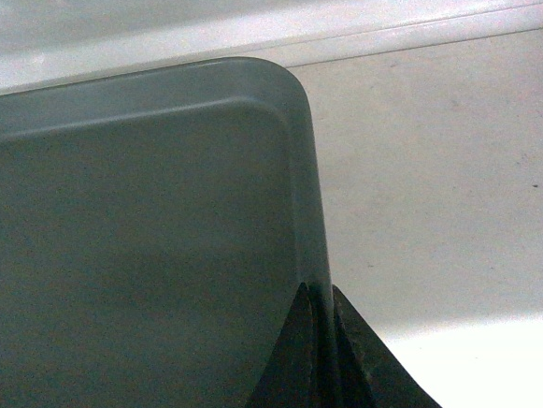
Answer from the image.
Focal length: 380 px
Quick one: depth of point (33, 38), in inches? around 11.4 inches
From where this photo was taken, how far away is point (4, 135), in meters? around 0.168 meters
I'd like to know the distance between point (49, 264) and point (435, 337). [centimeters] around 17.0 centimeters
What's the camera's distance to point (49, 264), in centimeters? around 12.6 centimeters
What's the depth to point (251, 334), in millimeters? around 101 millimeters
